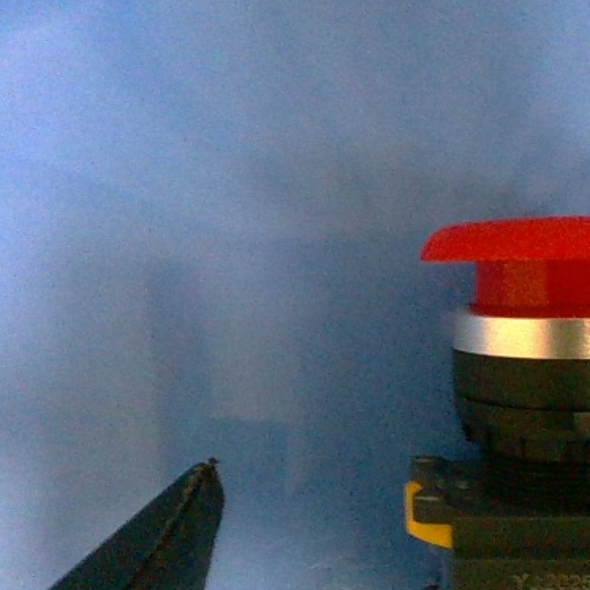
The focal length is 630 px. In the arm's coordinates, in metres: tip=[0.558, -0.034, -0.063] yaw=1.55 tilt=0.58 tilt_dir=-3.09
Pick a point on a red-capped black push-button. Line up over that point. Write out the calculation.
Red-capped black push-button: at (560, 423)
Going straight down, the gripper lands at: (424, 467)
Gap right in the picture ≈ 0.016 m
Gap up in the picture ≈ 0.009 m
Picture right, in the arm's axes = (cos(yaw), sin(yaw)) = (cos(1.55), sin(1.55)) = (0.021, 1.000)
Picture up, in the arm's axes = (-sin(yaw), cos(yaw)) = (-1.000, 0.021)
Move = gap right × picture right + gap up × picture up = 0.016 × (0.021, 1.000) + 0.009 × (-1.000, 0.021) = (-0.009, 0.016) m
Target = tip + move = (0.558, -0.034) + (-0.009, 0.016) = (0.549, -0.018) m
Distance to move = √((-0.009)² + 0.016²) = 0.018 m
Lined up before moving (within 0.02 m)? 0.018 < 0.02, so yes
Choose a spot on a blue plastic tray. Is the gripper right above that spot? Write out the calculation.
Blue plastic tray: at (182, 184)
Going straight down, the gripper lands at: (424, 467)
Gap right in the picture ≈ -0.045 m
Gap up in the picture ≈ 0.049 m
Picture right, in the arm's axes = (cos(yaw), sin(yaw)) = (cos(1.55), sin(1.55)) = (0.021, 1.000)
Picture up, in the arm's axes = (-sin(yaw), cos(yaw)) = (-1.000, 0.021)
Move = gap right × picture right + gap up × picture up = -0.045 × (0.021, 1.000) + 0.049 × (-1.000, 0.021) = (-0.050, -0.044) m
Target = tip + move = (0.558, -0.034) + (-0.050, -0.044) = (0.508, -0.078) m
Distance to move = √((-0.050)² + (-0.044)²) = 0.067 m
Lined up (within 0.02 m)? 0.067 ≥ 0.02, so no
